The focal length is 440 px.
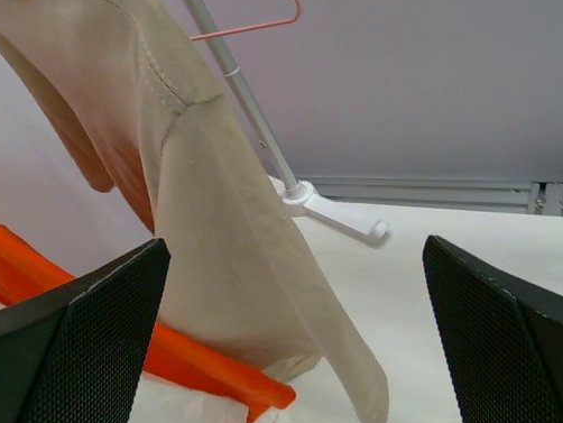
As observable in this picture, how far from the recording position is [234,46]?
0.716m

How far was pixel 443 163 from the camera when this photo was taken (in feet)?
2.219

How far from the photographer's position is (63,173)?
72.7 cm

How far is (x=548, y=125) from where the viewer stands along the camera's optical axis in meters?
0.550

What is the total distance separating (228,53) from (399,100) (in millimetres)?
258

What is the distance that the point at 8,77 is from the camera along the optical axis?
655mm

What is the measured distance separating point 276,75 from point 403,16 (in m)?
0.240

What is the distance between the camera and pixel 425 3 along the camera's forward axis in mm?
518

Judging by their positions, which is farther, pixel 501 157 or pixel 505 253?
pixel 501 157

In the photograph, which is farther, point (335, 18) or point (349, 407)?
point (335, 18)

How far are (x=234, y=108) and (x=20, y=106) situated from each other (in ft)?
1.123

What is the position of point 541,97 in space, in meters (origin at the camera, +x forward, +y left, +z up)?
(0.529, -0.326, 0.143)

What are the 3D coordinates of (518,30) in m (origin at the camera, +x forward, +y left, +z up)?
(0.488, -0.276, 0.210)

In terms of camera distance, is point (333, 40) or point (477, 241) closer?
point (477, 241)

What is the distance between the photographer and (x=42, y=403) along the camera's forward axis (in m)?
0.083

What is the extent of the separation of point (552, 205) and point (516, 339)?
541 mm

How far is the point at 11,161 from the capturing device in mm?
666
